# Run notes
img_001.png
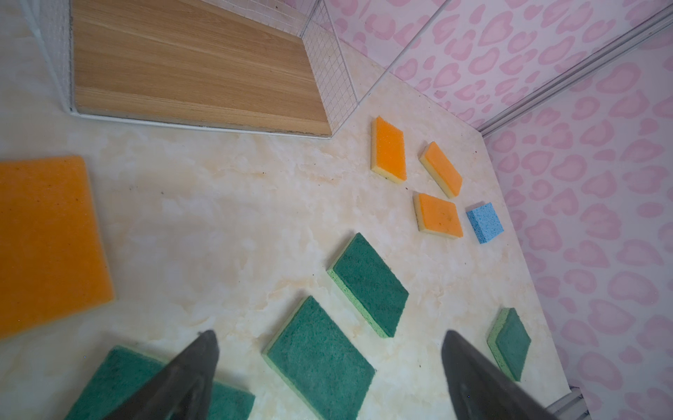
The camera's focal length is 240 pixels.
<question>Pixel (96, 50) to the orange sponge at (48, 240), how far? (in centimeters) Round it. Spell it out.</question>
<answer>eighteen centimetres</answer>
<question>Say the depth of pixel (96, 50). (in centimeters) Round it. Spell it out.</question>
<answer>twenty-three centimetres</answer>
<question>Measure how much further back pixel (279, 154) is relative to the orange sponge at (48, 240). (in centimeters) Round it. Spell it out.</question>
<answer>sixteen centimetres</answer>
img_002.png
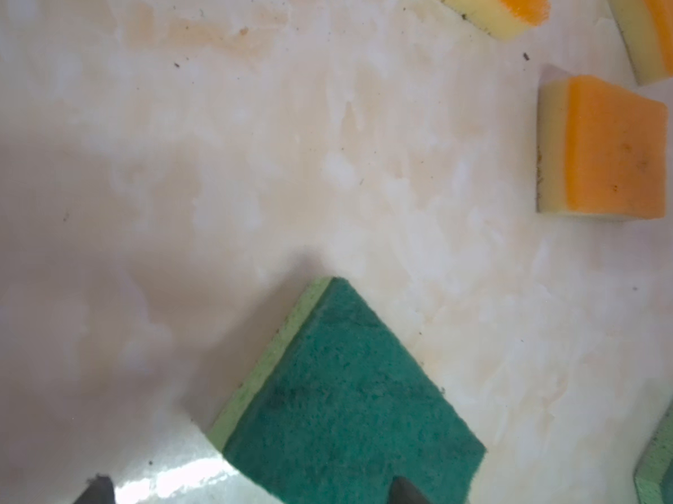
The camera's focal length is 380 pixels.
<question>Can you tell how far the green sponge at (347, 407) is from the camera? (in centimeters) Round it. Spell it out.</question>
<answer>fourteen centimetres</answer>
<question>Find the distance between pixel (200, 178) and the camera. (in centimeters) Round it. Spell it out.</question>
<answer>twelve centimetres</answer>
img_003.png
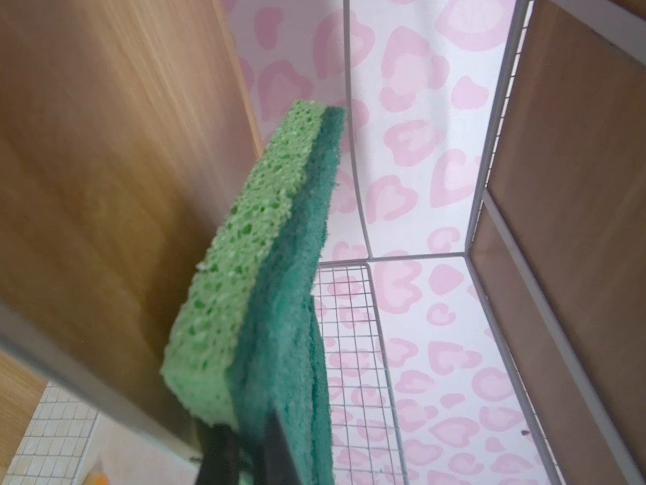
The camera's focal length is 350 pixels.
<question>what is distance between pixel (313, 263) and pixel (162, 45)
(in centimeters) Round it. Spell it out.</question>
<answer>eight centimetres</answer>
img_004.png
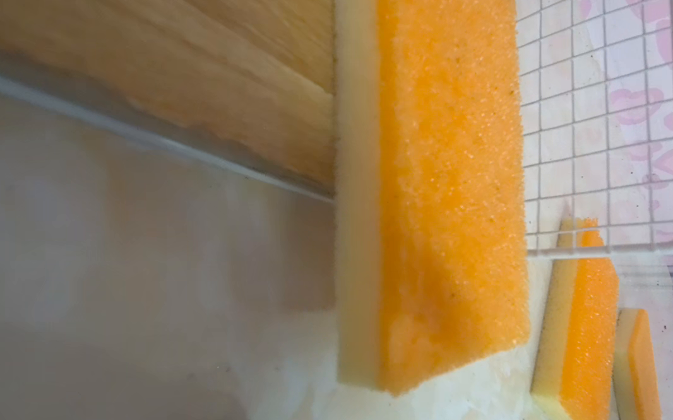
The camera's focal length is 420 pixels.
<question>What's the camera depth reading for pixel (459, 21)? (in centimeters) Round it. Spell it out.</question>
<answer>twelve centimetres</answer>
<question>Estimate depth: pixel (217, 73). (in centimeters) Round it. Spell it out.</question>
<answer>nine centimetres</answer>
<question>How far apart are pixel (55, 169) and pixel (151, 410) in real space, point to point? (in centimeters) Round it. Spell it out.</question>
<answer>five centimetres</answer>
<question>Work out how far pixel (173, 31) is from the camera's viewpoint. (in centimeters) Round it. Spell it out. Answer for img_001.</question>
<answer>twenty-nine centimetres</answer>
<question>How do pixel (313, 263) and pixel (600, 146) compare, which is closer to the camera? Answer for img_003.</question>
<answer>pixel (313, 263)</answer>
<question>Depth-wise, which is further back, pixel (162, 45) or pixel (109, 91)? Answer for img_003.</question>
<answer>pixel (162, 45)</answer>
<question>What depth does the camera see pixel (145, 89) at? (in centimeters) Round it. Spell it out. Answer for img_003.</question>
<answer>nine centimetres</answer>
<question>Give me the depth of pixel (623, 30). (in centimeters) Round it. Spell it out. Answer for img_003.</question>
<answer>fifteen centimetres</answer>
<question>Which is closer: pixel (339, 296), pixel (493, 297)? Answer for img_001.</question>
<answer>pixel (339, 296)</answer>
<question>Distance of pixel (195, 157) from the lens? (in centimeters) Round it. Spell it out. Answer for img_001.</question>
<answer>twenty-six centimetres</answer>
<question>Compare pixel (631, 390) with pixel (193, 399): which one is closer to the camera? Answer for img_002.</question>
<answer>pixel (193, 399)</answer>
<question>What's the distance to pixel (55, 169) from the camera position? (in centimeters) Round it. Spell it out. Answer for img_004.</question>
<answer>eight centimetres</answer>
